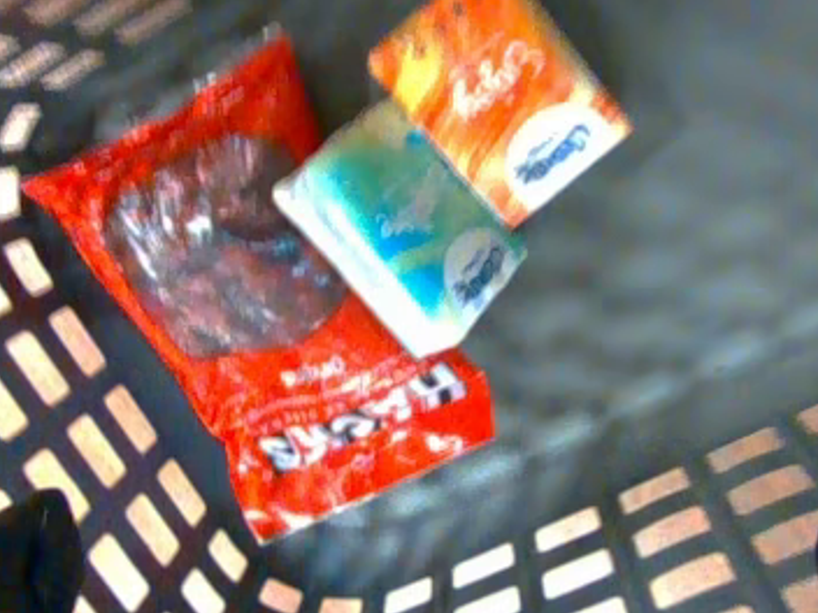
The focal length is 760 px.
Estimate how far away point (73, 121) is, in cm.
26.4
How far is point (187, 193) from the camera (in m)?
0.25
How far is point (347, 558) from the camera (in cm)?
31.5
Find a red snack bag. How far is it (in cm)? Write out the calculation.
Position in the image: (338, 414)
Edges: (159, 122), (375, 491)
Size in the image = √((375 − 159)² + (491 − 122)²) = 428 px
True size ≈ 15.1 cm
Distance from the camera = focal length × true size / size in the image = 760 × 15.1 / 428 = 26.8 cm
